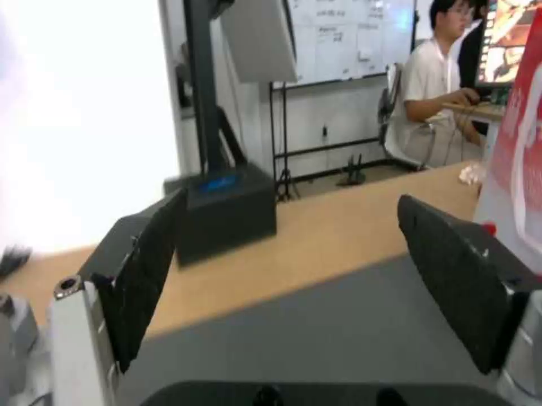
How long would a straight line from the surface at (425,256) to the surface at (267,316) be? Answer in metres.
~0.320 metres
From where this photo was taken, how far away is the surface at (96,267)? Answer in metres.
~0.080 metres
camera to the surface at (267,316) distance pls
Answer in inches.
~15.8 inches
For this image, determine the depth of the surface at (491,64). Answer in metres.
~1.209 metres
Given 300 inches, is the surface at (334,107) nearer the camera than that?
Yes
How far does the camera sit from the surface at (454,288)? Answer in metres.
~0.091 metres
